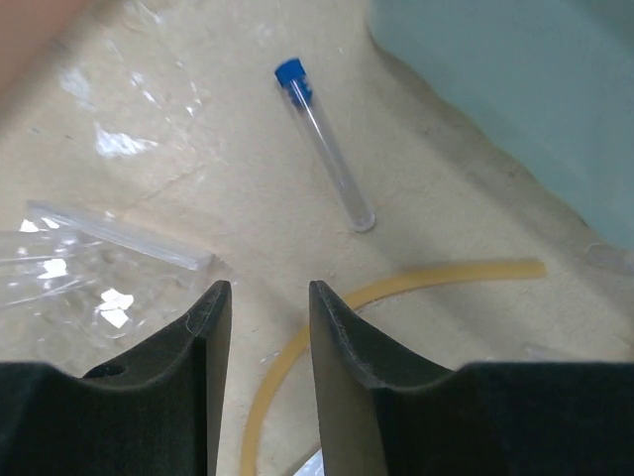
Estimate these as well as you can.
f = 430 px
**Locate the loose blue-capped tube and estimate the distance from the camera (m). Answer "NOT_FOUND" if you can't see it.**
(323, 139), 0.205 metres

